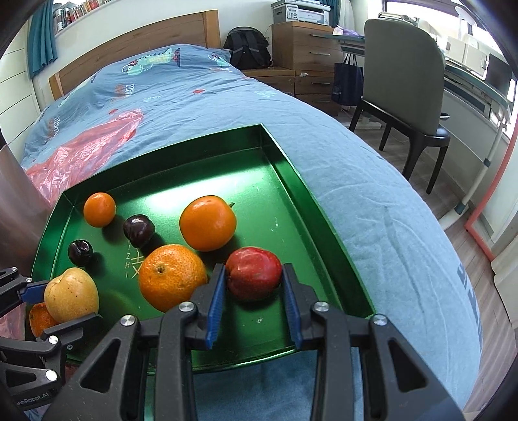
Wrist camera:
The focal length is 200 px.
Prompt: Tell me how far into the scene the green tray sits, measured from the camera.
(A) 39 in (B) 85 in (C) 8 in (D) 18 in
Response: (C) 8 in

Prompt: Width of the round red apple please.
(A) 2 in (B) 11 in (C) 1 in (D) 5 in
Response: (C) 1 in

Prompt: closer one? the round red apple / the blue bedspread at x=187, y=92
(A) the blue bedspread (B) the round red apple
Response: (B) the round red apple

